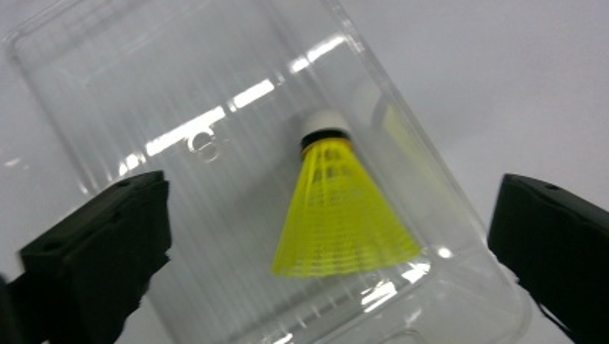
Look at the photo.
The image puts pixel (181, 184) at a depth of 19.1 cm.
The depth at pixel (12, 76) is 19.7 cm.
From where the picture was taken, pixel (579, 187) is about 18.5 cm away.
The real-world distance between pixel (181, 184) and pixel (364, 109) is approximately 11.5 cm.
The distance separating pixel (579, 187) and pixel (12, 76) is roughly 33.9 cm.
